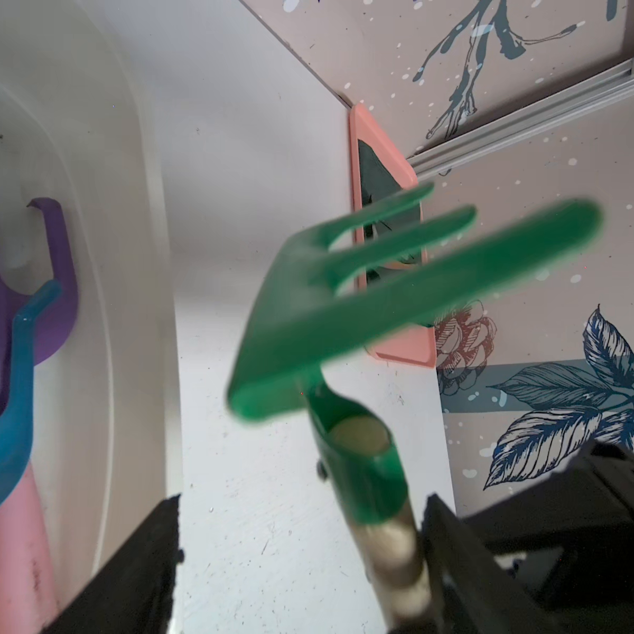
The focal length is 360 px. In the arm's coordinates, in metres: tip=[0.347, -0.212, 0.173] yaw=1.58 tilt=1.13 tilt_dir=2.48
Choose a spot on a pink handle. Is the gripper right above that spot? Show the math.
Pink handle: at (20, 599)
Going straight down, the gripper lands at: (84, 479)
Offset right in the image ≈ -0.016 m
Offset up in the image ≈ -0.042 m
Image right, in the arm's axes = (cos(yaw), sin(yaw)) = (cos(1.58), sin(1.58)) = (-0.009, 1.000)
Image up, in the arm's axes = (-sin(yaw), cos(yaw)) = (-1.000, -0.009)
Move = offset right * image right + offset up * image up = -0.016 * (-0.009, 1.000) + (-0.042) * (-1.000, -0.009) = (0.042, -0.016) m
Target = tip + move = (0.347, -0.212) + (0.042, -0.016) = (0.389, -0.228) m
Length of the move = sqrt(0.042^2 + (-0.016)^2) = 0.045 m
Lined up (within 0.02 m)? 0.045 >= 0.02, so no
